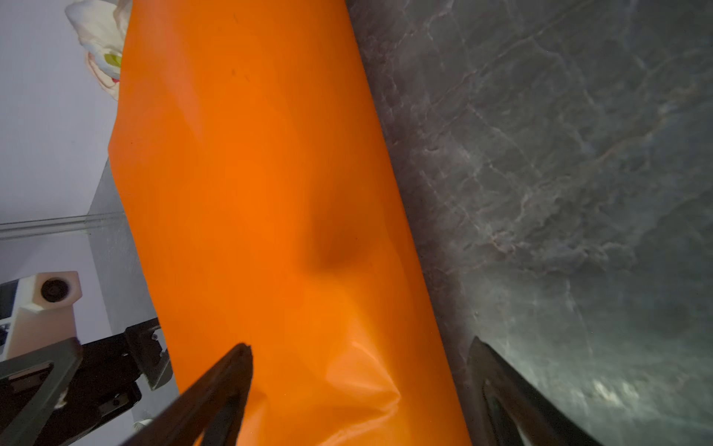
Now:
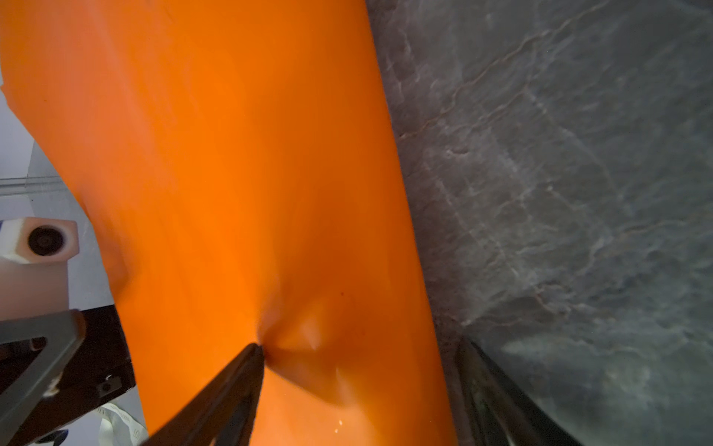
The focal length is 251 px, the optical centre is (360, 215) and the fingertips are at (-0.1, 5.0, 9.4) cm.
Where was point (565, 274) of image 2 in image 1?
[508, 223]
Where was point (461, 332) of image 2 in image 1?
[447, 279]
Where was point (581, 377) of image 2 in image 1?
[529, 297]
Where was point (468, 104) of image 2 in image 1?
[435, 118]
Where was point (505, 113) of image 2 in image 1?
[458, 121]
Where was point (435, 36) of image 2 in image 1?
[411, 78]
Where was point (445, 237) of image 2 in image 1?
[429, 209]
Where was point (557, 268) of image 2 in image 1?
[503, 219]
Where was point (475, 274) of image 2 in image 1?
[451, 233]
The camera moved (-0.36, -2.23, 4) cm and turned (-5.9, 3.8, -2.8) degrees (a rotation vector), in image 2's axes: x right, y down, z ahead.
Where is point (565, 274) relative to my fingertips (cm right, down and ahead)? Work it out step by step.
Same point in image 1: (508, 223)
Lens distortion: small
Without the rotation = (508, 223) rotated by (5.9, -3.8, 2.8) degrees = (487, 204)
Disparity in x = 487 − 565 = -78 px
Pixels from centre = 487 − 360 = 127 px
Depth = (focal length × move right − pixels from centre × move ahead) / disparity = (251 × (-0.36) − 127 × 4) / (-78) = (-90.36 − 508) / (-78) = -598.36 / (-78) = 7.7 cm
Right of the camera = (x − centre x) × depth / focal length = (565 − 360) × 7.7 / 251 = 6.3 cm
Down from the camera = (y − centre y) × depth / focal length = (274 − 215) × 7.7 / 251 = 1.8 cm
From the fingertips = (right, down, depth) − fingertips = (6.3, 1.8, 7.7) − (-0.1, 5.0, 9.4) = (6.4, -3.2, -1.7) cm
If I closed now, would that point be between the fingertips? no
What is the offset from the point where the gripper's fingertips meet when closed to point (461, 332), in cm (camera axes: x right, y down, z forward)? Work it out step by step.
Same point in image 1: (447, 279)
Lens distortion: small
Without the rotation = (447, 279) rotated by (5.9, -3.8, 2.8) degrees = (425, 255)
Disparity in y = 255 − 332 = -77 px
Pixels from centre = 255 − 215 = 40 px
Depth = (focal length × move down − pixels from centre × move ahead) / disparity = (251 × (-2.23) − 40 × 4) / (-77) = (-559.73 − 160) / (-77) = -719.73 / (-77) = 9.3 cm
Right of the camera ≈ 3.8 cm
Down from the camera ≈ 4.1 cm
From the fingertips = (right, down, depth) − fingertips = (3.8, 4.1, 9.3) − (-0.1, 5.0, 9.4) = (3.9, -0.9, -0.1) cm
If I closed now, would that point be between the fingertips? maybe
